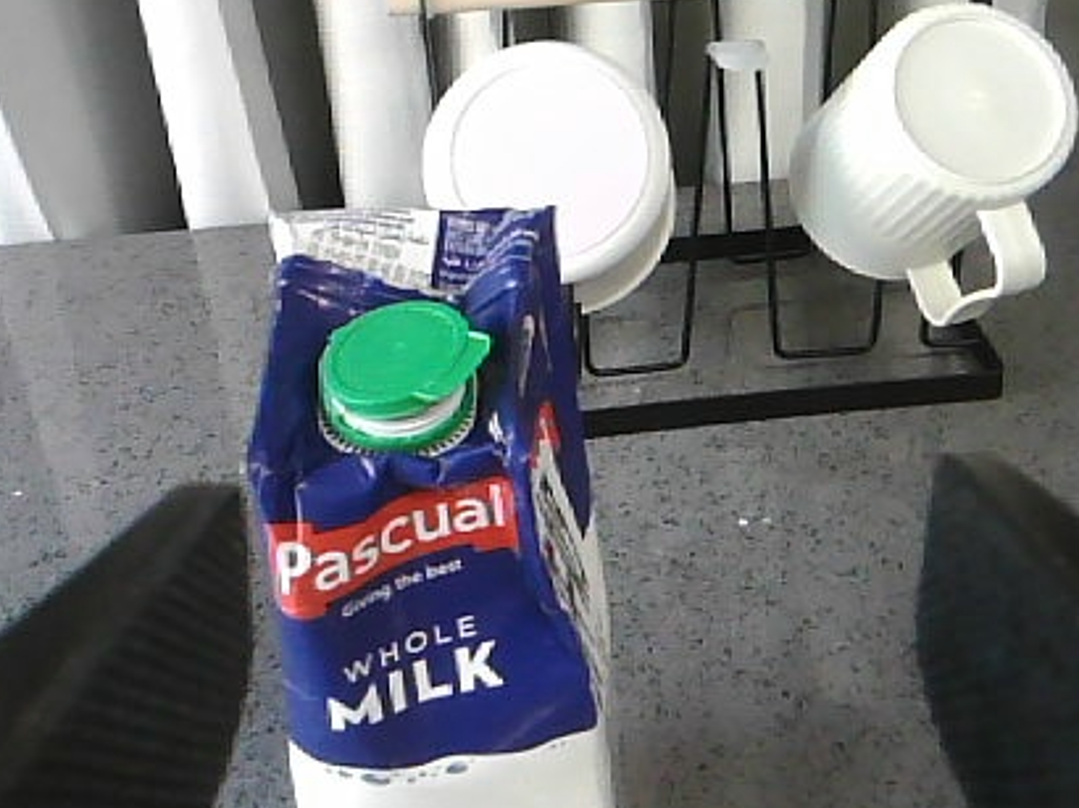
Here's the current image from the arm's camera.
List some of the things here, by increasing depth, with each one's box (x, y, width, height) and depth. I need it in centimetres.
1. white mug: [421, 39, 255, 274], 43.7 cm
2. white mug: [790, 3, 289, 323], 44.6 cm

